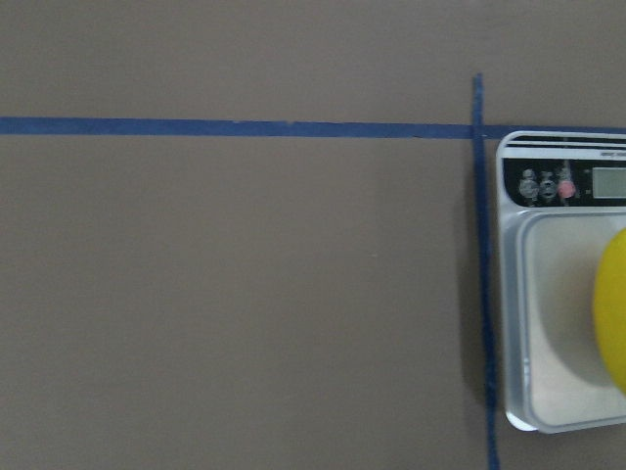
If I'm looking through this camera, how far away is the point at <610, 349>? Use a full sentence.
From the look of it, the point at <610, 349> is 27.0 centimetres from the camera.
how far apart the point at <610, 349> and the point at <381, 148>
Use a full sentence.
Between the point at <610, 349> and the point at <381, 148>, the distance is 18.4 centimetres.
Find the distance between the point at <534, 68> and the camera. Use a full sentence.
The point at <534, 68> sits 32.4 centimetres from the camera.
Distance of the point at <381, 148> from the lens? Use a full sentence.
The camera sees the point at <381, 148> at a depth of 30.1 centimetres.
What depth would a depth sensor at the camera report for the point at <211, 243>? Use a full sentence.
From the look of it, the point at <211, 243> is 27.9 centimetres from the camera.
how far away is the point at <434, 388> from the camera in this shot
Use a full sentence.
The point at <434, 388> lies at roughly 31.3 centimetres from the camera.
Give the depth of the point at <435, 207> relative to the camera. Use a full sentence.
The estimated depth of the point at <435, 207> from the camera is 31.0 centimetres.
